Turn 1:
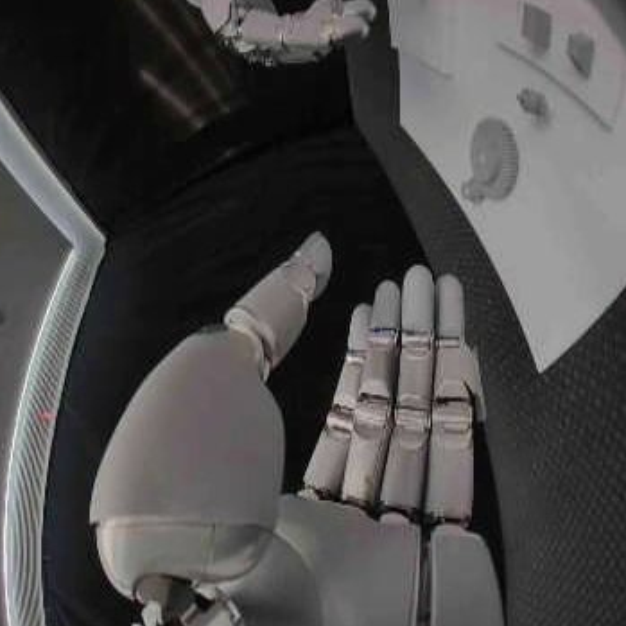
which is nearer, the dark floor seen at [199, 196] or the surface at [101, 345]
It's the surface at [101, 345].
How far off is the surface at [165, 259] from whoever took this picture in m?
1.166m, roughly.
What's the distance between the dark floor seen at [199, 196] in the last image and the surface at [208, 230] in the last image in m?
Straight line: 0.314m.
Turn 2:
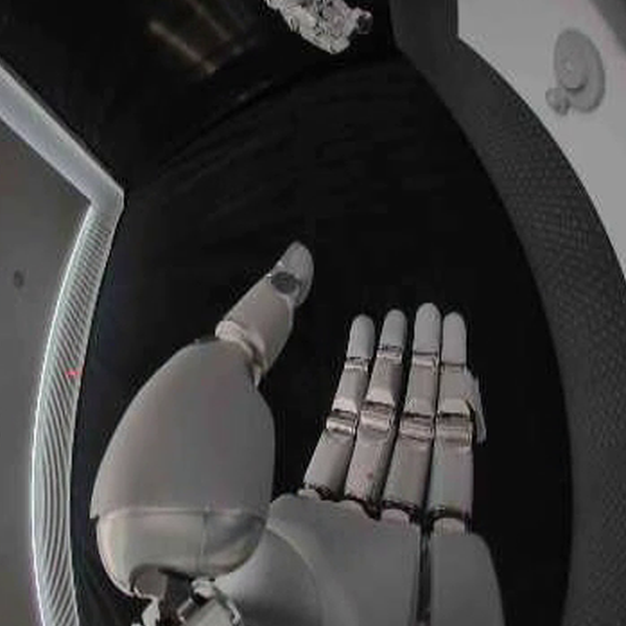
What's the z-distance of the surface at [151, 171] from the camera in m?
Somewhere near 1.446m.
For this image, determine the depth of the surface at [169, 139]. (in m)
The camera is 1.326m from the surface at [169, 139].
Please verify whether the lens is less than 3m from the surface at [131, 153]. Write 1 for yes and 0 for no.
1
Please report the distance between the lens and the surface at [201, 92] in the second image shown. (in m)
Looks like 1.176m.
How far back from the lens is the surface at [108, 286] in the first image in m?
Maybe 1.186m.
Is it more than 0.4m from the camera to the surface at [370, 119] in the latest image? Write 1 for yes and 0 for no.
1
